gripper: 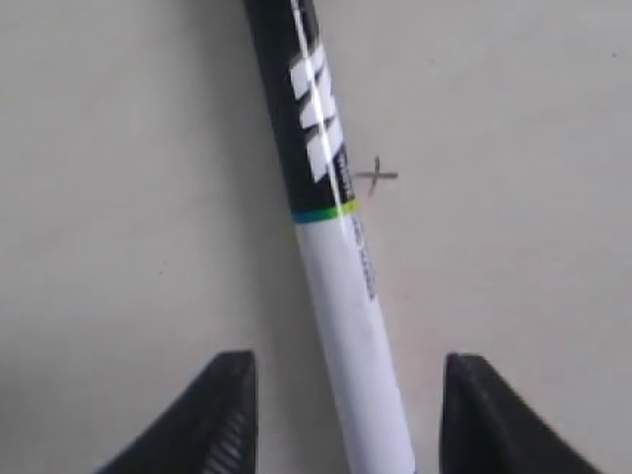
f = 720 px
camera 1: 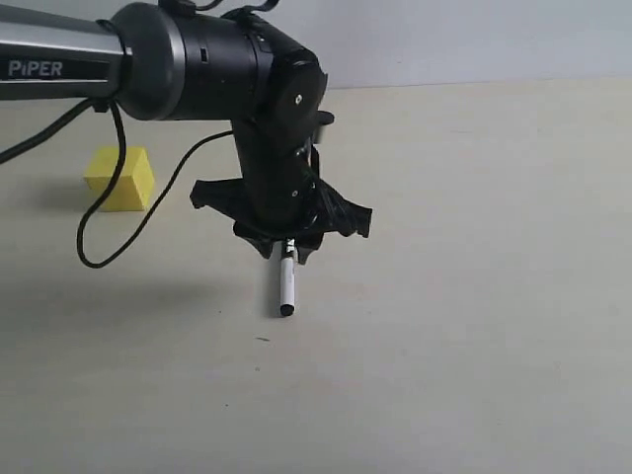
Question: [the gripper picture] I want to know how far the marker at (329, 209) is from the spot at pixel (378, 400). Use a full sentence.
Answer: The marker at (329, 209) and the spot at pixel (378, 400) sit about 5 cm from each other.

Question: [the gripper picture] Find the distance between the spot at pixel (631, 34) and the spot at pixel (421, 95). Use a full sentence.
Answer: In the real scene, the spot at pixel (631, 34) and the spot at pixel (421, 95) are separated by 5 cm, point to point.

